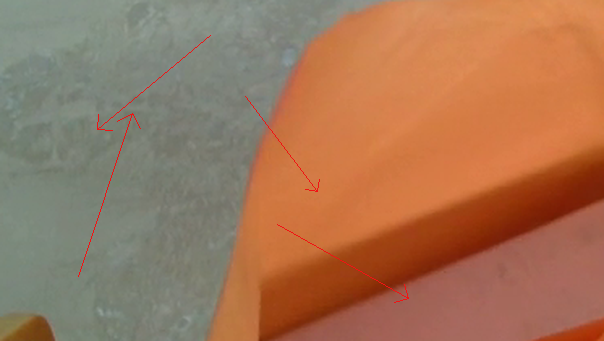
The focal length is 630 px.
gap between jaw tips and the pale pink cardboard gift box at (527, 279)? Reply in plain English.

About 0.076 m from the pale pink cardboard gift box at (527, 279).

